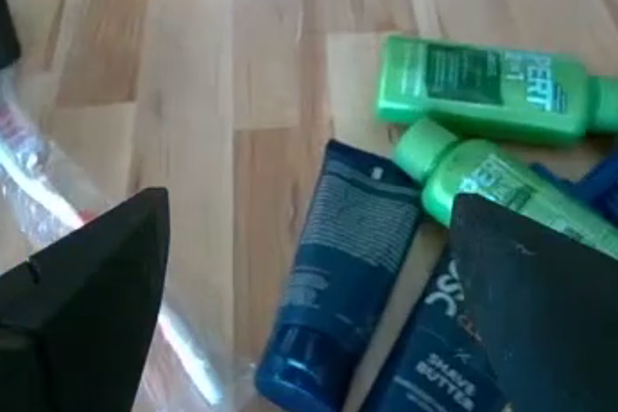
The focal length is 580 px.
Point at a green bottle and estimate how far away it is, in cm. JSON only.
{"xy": [516, 95], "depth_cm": 22.0}
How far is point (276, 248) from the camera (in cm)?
22.1
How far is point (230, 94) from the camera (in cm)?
26.2
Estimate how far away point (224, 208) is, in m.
0.23
